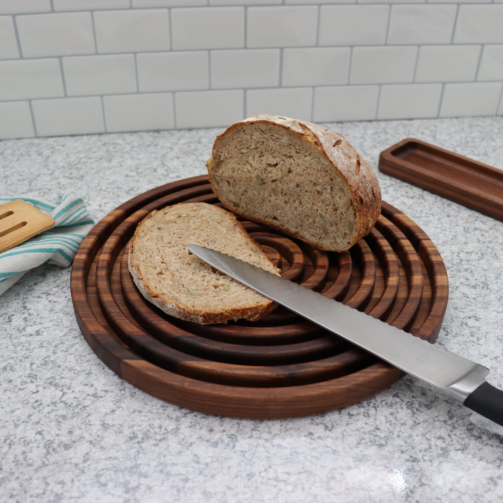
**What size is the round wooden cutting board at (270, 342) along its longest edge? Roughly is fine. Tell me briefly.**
I'd guess 0.30 metres.

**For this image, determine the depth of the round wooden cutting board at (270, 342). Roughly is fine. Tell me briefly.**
About 0.62 metres.

